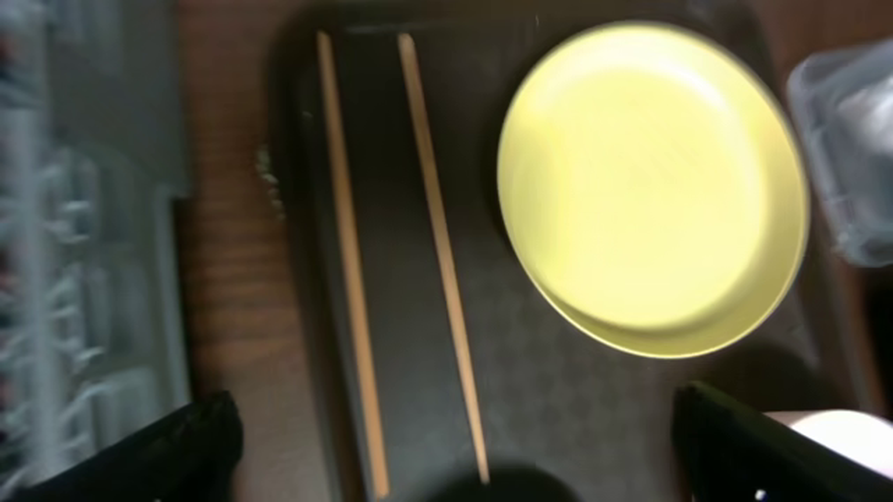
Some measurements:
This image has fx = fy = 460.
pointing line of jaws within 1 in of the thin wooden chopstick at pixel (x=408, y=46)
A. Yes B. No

B

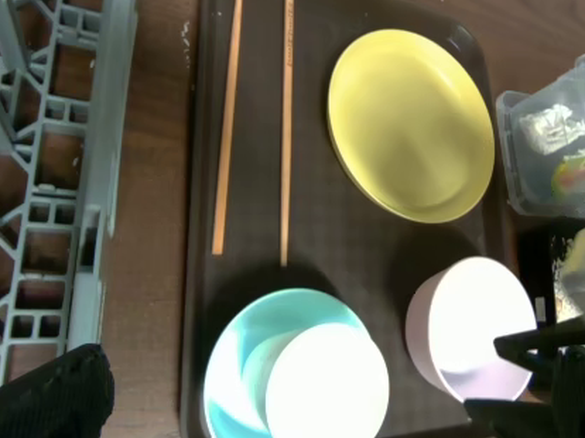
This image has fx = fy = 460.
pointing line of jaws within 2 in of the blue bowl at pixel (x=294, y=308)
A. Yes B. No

B

